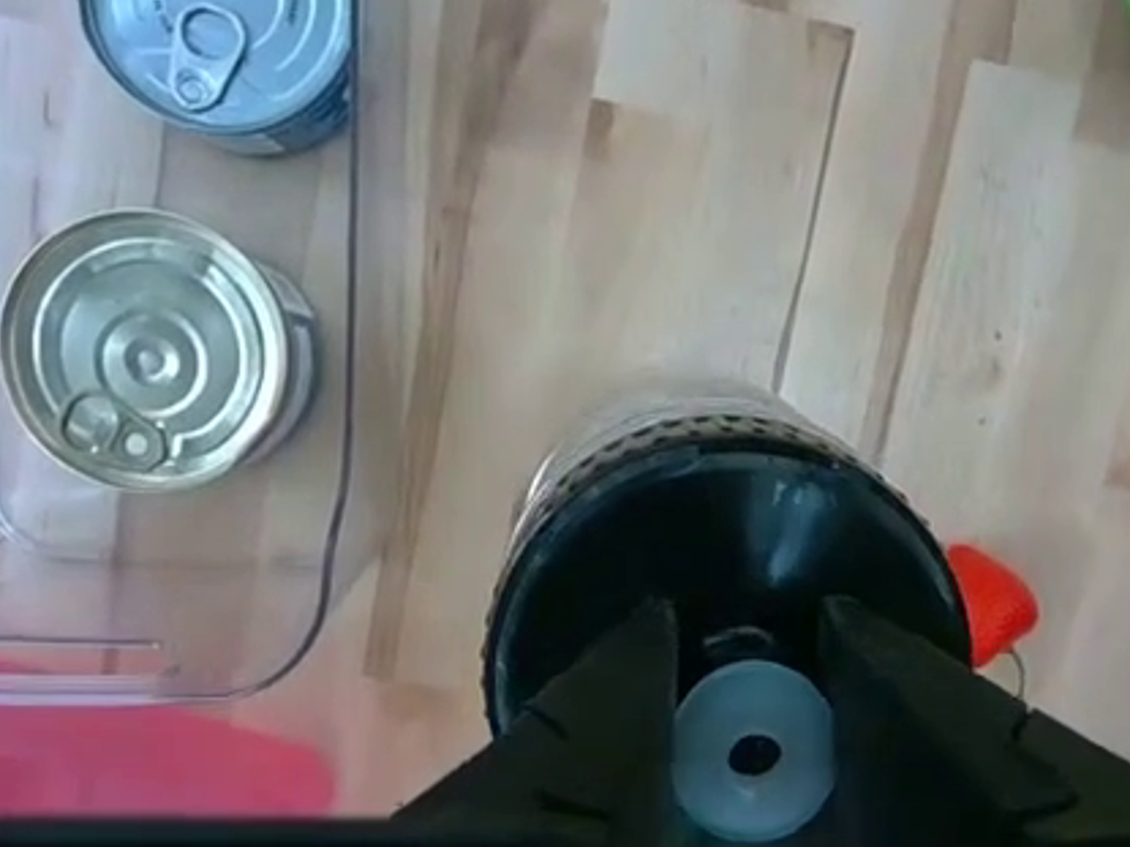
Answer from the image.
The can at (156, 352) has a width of 0.09 m.
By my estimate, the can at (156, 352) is 0.27 m from the camera.
